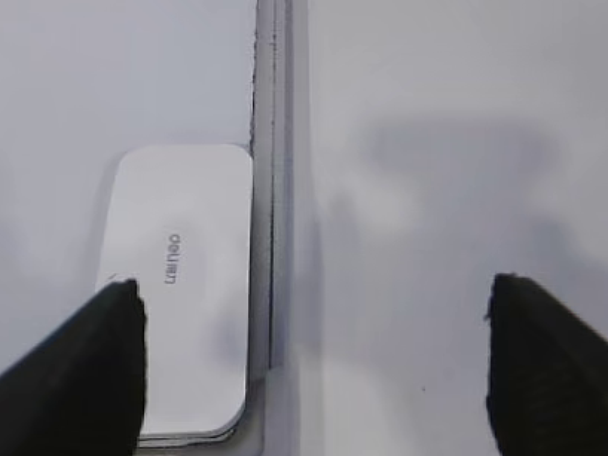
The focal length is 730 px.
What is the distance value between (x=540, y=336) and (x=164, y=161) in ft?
0.833

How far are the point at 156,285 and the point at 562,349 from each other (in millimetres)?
217

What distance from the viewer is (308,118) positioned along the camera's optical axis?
1.272ft

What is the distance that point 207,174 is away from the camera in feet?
1.064

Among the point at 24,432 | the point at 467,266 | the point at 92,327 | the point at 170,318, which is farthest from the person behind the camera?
the point at 467,266

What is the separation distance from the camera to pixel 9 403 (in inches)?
3.31

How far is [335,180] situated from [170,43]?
0.421ft

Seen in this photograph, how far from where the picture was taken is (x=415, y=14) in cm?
43.1

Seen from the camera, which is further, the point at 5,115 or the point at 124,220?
the point at 5,115

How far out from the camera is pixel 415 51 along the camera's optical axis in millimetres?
415

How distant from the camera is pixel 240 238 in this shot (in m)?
0.305

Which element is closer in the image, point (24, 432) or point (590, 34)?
point (24, 432)

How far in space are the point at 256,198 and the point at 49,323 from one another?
0.349 feet

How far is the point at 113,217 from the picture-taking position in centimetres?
30.9

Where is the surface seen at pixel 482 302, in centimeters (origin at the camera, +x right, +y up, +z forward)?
(8.1, -3.4, 33.3)

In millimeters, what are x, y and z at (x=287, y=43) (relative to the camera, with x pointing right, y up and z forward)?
(-9, 106, 413)

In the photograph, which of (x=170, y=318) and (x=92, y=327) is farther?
(x=170, y=318)

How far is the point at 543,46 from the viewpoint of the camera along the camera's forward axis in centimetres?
41.6

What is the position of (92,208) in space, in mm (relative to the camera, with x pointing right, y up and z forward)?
(-101, 10, 354)

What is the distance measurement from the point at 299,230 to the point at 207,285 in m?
0.073

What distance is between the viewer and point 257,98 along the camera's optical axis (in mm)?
387

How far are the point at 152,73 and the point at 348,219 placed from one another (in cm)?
13.8

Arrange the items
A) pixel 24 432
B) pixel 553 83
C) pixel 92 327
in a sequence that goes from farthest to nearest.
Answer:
pixel 553 83, pixel 92 327, pixel 24 432
